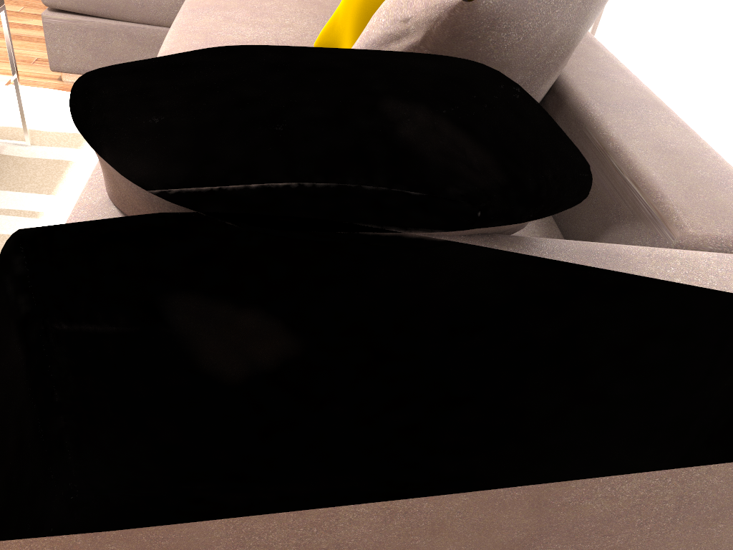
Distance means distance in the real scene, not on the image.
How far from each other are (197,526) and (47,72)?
2632mm

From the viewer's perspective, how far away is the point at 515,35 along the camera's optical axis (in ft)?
3.43

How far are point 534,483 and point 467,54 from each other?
0.88m

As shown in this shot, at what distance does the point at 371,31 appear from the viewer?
1.12 metres

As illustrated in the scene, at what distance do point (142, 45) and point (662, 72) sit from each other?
2.04 metres

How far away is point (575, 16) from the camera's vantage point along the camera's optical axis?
3.78ft

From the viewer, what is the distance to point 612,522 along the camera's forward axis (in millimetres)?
943

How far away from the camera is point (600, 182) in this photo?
124 cm

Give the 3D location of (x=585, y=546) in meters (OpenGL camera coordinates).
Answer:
(0.34, -0.42, -0.98)

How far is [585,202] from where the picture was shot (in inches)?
50.6

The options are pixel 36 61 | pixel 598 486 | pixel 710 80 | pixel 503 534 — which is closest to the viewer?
pixel 598 486

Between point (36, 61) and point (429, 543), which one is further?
point (36, 61)

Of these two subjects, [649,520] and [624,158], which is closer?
[649,520]

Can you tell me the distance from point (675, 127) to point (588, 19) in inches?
12.2

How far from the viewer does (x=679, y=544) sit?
100cm

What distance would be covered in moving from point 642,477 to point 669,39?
151 centimetres

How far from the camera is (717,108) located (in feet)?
5.46

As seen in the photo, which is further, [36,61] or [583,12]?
[36,61]

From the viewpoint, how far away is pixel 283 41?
1944 millimetres

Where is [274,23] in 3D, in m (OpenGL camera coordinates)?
(-0.30, 0.81, -2.04)

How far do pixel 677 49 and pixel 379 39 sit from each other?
120 cm

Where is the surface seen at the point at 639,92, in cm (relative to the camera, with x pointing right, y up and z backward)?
(64, 43, -148)

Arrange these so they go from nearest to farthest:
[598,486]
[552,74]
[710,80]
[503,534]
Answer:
[598,486], [503,534], [552,74], [710,80]
